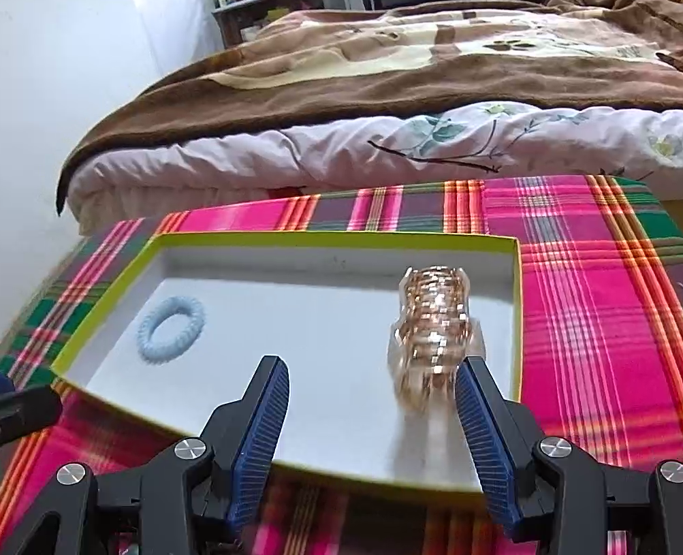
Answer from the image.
What is the distance between the camera and the surface at <574, 223>?
A) 27.7 centimeters
B) 14.1 centimeters
C) 54.2 centimeters
D) 7.2 centimeters
A
Taking depth into account, what's the distance between the surface at <55, 28> and the surface at <113, 456>?
A) 87.0 centimeters
B) 170.5 centimeters
B
Which sits closer to the camera, the surface at <658, 438> or the surface at <256, 451>, in this frame?
A) the surface at <256, 451>
B) the surface at <658, 438>
A
closer one? the surface at <113, 456> / the surface at <440, 31>
A) the surface at <113, 456>
B) the surface at <440, 31>
A
